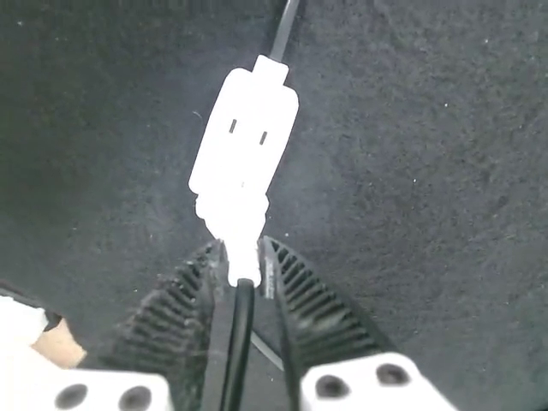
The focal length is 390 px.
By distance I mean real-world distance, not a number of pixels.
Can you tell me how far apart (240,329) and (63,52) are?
4.69 inches

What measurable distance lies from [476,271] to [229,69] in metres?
0.155

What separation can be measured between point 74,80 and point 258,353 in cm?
16.1

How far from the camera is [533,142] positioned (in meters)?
0.168

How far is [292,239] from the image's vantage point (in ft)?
0.603

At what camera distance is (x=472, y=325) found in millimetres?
213

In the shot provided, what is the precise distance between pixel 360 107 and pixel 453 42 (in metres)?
0.041

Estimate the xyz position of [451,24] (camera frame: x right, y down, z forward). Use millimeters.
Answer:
(68, -66, 146)

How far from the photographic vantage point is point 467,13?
145 mm

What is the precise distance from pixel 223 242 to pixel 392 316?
0.121 metres

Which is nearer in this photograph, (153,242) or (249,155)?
(249,155)

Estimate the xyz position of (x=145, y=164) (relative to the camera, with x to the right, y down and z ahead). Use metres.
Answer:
(-0.052, -0.015, 0.165)

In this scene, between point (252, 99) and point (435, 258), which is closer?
point (252, 99)

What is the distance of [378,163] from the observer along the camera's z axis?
17.0 cm

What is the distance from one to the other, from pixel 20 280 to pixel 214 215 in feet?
0.376

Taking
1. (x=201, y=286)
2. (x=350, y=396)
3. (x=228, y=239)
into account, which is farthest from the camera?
(x=228, y=239)

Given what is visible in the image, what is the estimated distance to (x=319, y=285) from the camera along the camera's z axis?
0.106 meters

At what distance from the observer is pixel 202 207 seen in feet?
0.473

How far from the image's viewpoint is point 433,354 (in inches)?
8.71

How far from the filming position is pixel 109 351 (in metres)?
0.083

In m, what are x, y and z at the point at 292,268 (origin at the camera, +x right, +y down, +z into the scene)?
(0.007, 0.020, 0.115)

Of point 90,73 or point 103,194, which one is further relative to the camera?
point 103,194

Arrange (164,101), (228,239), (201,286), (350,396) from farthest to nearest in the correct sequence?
(164,101) > (228,239) > (201,286) > (350,396)
